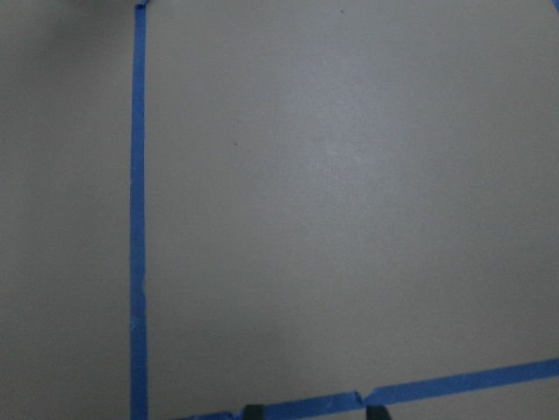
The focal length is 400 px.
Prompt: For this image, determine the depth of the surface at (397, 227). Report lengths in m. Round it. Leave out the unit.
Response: 0.29

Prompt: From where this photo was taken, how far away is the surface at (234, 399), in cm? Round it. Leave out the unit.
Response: 24

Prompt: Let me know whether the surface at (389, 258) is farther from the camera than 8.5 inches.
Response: Yes

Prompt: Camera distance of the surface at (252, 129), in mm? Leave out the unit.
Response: 317

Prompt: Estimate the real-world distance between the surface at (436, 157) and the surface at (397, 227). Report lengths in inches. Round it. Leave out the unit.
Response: 3

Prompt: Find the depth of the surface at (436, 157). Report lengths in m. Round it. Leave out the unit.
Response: 0.31

